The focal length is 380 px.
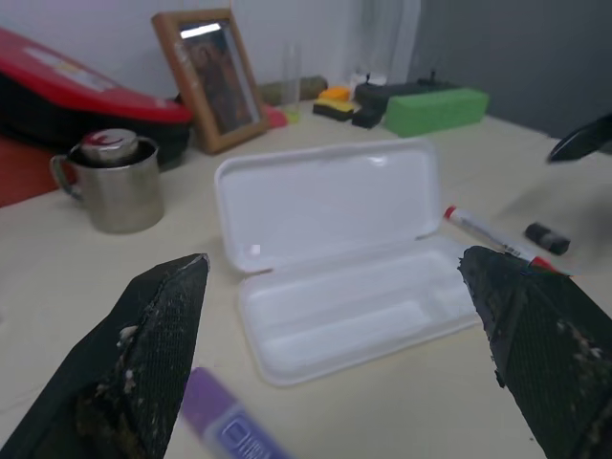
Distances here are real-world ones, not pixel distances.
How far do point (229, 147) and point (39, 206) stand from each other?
0.250 metres

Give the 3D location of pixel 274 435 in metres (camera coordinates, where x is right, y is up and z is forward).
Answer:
(-0.018, -0.114, 0.213)

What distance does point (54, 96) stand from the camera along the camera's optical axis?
0.345 metres

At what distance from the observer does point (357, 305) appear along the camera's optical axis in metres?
0.296

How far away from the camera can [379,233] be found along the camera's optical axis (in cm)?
34.7

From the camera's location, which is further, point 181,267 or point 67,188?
point 67,188

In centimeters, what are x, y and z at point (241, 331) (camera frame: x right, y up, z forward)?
(-4.7, -7.0, 27.1)

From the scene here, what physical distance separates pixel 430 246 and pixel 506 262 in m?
0.286

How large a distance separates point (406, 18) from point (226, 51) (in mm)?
548

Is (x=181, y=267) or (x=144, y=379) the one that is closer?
(x=144, y=379)

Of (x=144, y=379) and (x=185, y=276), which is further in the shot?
(x=185, y=276)

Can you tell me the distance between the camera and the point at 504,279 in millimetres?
82

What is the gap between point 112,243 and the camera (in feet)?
1.148

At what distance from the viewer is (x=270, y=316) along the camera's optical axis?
28.4 centimetres

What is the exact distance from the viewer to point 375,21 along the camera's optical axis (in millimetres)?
763

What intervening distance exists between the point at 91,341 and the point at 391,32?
857mm

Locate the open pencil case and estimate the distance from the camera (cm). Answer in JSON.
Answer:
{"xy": [335, 269], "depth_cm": 33.1}

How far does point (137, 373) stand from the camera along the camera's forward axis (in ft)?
0.198
